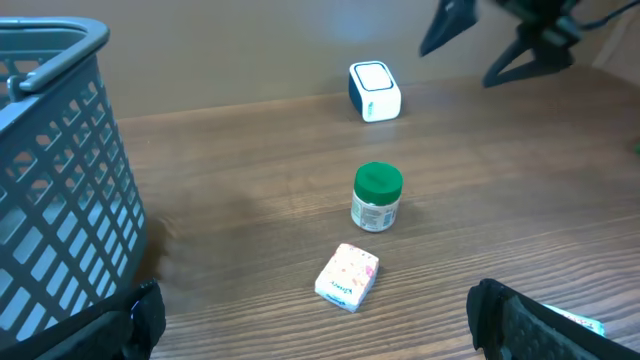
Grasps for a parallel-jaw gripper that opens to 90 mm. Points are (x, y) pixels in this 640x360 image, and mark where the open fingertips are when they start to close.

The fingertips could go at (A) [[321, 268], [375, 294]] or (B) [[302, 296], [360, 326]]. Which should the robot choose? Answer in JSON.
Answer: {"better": "A", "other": "slips"}

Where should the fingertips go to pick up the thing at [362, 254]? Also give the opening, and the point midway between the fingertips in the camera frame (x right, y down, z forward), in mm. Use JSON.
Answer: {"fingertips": [[321, 266], [376, 295]], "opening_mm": 80, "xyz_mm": [34, 127, 415]}

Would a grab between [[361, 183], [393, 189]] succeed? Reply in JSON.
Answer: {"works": false, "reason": "too_narrow"}

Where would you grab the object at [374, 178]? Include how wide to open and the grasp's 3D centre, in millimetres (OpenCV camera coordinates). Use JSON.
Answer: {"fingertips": [[347, 188], [406, 197]], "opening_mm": 85, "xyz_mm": [78, 17, 466]}

